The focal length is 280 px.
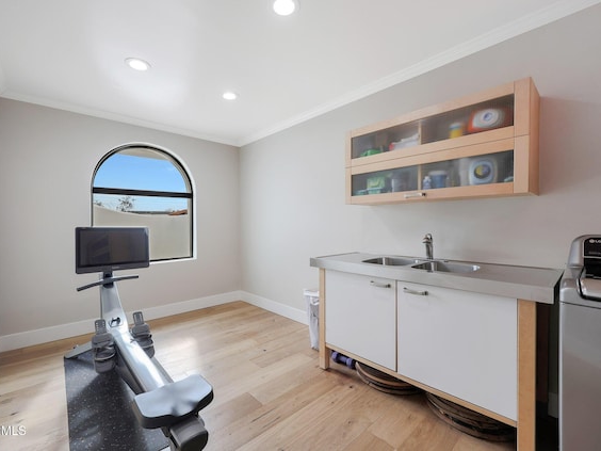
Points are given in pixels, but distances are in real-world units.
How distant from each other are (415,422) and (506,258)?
120 centimetres

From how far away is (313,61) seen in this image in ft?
7.27

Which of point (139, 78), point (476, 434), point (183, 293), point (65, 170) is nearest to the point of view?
point (476, 434)

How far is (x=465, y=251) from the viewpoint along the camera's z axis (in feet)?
6.86

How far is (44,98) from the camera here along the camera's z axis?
272 cm

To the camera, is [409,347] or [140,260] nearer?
[409,347]

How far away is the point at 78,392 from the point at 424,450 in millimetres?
2298

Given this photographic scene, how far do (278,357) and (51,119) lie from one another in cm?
331

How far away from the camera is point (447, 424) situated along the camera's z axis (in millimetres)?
1673

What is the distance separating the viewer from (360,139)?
2351mm

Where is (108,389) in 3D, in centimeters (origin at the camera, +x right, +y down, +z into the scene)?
(-142, 121, 200)

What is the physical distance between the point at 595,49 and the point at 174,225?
4.20 metres

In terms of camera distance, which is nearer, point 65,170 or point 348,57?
point 348,57

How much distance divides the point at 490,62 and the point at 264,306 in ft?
11.4

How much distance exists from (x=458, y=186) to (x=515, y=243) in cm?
53

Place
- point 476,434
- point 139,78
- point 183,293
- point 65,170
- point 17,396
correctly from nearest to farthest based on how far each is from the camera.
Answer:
point 476,434, point 17,396, point 139,78, point 65,170, point 183,293

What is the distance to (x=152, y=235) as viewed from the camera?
363 cm

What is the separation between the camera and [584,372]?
3.68 feet

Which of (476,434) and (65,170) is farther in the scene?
(65,170)

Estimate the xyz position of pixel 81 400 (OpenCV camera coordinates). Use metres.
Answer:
(-1.51, 1.20, 1.87)

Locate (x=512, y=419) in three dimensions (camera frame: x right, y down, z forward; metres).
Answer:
(1.02, 0.94, 1.39)

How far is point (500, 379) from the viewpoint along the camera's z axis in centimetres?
142

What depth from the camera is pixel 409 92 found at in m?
2.38
